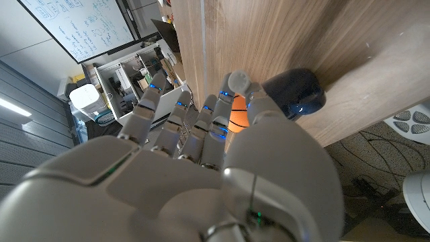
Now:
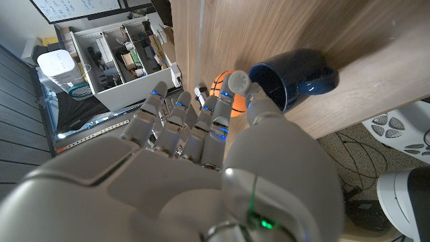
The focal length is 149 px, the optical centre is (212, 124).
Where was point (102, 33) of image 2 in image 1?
[120, 64]
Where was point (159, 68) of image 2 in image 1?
[172, 88]
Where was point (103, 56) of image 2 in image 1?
[122, 83]
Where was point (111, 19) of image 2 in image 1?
[126, 51]
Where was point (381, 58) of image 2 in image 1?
[365, 74]
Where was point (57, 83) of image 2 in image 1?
[85, 113]
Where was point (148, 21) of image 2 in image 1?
[158, 46]
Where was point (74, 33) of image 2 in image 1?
[97, 68]
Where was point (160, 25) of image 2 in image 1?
[169, 50]
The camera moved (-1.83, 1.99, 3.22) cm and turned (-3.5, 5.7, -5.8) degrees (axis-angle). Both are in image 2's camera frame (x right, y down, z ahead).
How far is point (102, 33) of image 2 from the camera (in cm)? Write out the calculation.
In image 1: (120, 64)
Lens distortion: small, but non-square pixels can throw off triangulation
Estimated depth ≈ 195.9 cm
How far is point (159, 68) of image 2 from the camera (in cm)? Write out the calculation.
In image 1: (172, 88)
Lens distortion: small, but non-square pixels can throw off triangulation
Estimated depth ≈ 200.9 cm
